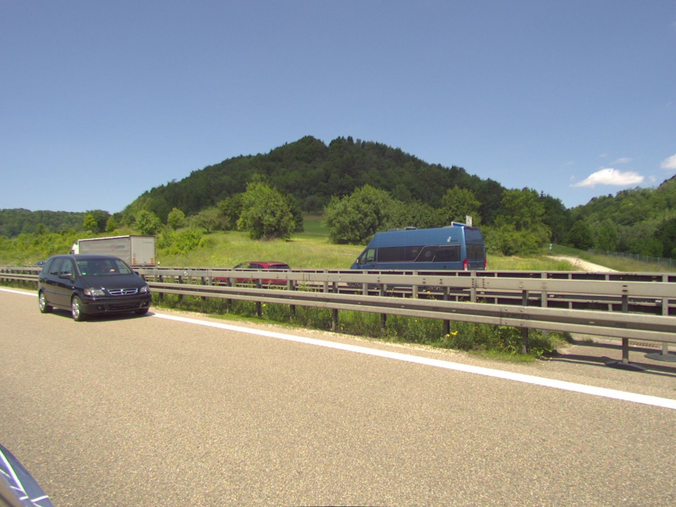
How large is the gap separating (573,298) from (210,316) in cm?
855

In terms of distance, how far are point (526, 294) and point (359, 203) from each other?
63854mm

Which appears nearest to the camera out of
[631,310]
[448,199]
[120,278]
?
[631,310]

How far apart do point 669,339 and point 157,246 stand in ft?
141

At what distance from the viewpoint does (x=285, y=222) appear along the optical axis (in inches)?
3066

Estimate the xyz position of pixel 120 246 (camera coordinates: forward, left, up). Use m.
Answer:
(43.37, 22.31, 0.73)

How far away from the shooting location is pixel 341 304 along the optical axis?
846 centimetres

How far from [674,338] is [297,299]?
6.53 m

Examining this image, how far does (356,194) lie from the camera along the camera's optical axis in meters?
73.3

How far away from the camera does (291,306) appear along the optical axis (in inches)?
419

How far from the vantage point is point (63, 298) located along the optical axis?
35.6 feet

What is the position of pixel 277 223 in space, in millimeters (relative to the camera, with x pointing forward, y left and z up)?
(77787, 11112, 5376)

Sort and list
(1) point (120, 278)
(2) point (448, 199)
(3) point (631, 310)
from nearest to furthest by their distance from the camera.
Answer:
(3) point (631, 310) → (1) point (120, 278) → (2) point (448, 199)

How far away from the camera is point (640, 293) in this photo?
17.8 feet

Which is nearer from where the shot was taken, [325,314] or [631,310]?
[631,310]

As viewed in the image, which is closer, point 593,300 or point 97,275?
point 593,300

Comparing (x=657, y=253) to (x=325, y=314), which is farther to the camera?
(x=657, y=253)

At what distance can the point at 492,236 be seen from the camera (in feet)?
50.2

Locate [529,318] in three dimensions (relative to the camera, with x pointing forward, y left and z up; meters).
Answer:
(6.09, -2.77, -0.92)

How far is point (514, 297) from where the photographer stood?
7.78m

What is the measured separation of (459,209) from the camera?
66915mm

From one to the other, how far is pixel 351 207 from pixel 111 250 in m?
38.5

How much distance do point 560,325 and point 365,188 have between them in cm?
7057
